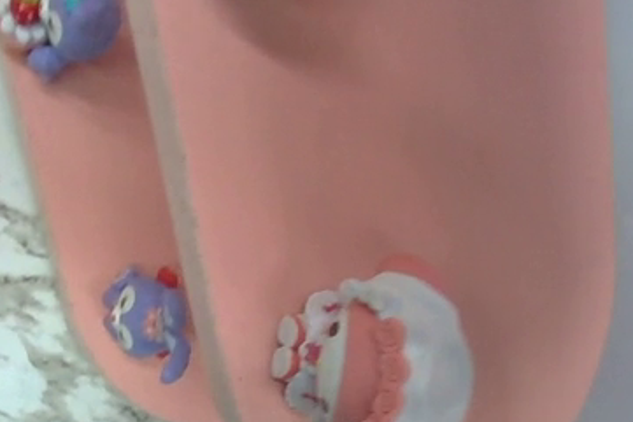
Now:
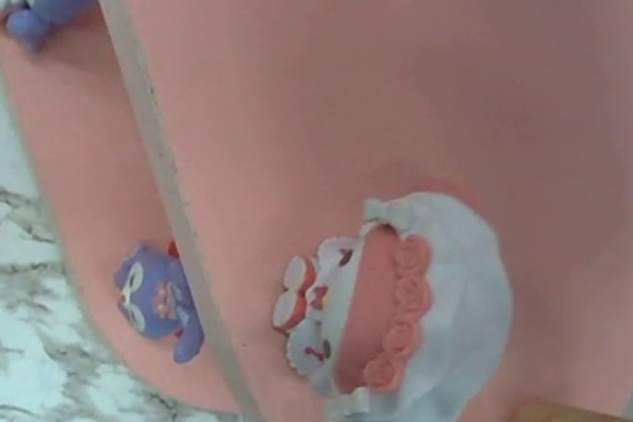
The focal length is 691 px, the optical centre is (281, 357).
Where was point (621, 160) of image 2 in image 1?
[567, 240]
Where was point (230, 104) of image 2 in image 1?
[246, 174]
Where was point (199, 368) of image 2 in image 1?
[181, 390]
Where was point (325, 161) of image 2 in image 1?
[320, 227]
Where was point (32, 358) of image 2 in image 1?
[16, 364]
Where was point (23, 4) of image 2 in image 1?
[45, 41]
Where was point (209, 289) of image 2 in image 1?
[214, 329]
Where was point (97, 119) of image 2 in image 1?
[100, 149]
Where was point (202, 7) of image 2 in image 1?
[230, 92]
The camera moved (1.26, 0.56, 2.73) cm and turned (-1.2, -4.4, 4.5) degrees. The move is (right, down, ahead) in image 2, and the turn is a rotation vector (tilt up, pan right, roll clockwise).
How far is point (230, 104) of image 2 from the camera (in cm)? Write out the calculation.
Same point in image 1: (246, 174)
Lens distortion: small
Without the rotation = (246, 174) rotated by (1.2, 4.4, -4.5) degrees = (284, 160)
Disparity in y = 160 - 104 = 56 px
Pixels from centre = 160 - 357 = -197 px
Depth = (focal length · move down - pixels from centre · move ahead) / disparity = (691 · 0.56 - (-197) · 2.73) / 56 = (386.96 - (-537.81)) / 56 = 924.77 / 56 = 16.5 cm
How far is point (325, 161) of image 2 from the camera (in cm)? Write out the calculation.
Same point in image 1: (320, 227)
Lens distortion: small
Without the rotation = (320, 227) rotated by (1.2, 4.4, -4.5) degrees = (363, 206)
Disparity in y = 206 - 161 = 45 px
Pixels from centre = 206 - 357 = -151 px
Depth = (focal length · move down - pixels from centre · move ahead) / disparity = (691 · 0.56 - (-151) · 2.73) / 45 = (386.96 - (-412.23)) / 45 = 799.19 / 45 = 17.8 cm
